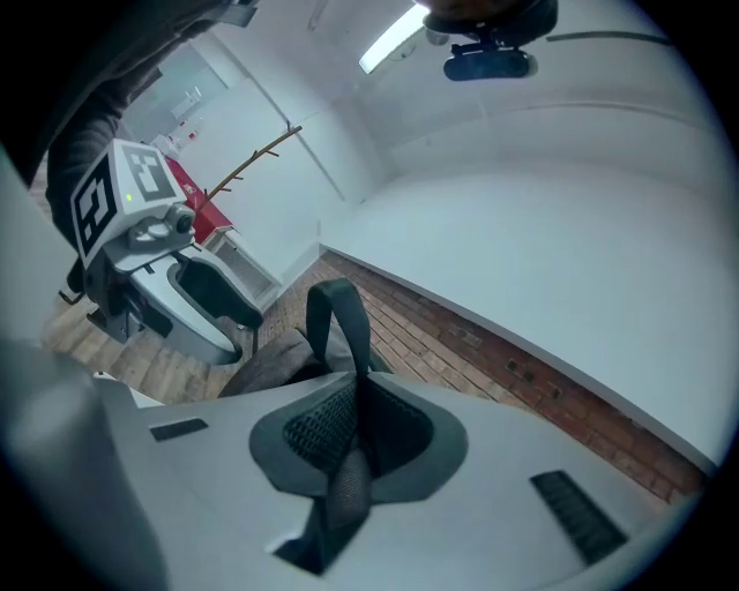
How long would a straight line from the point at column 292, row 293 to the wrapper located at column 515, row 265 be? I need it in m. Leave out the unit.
not in this picture
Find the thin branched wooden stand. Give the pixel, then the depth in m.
column 249, row 162, 0.84 meters
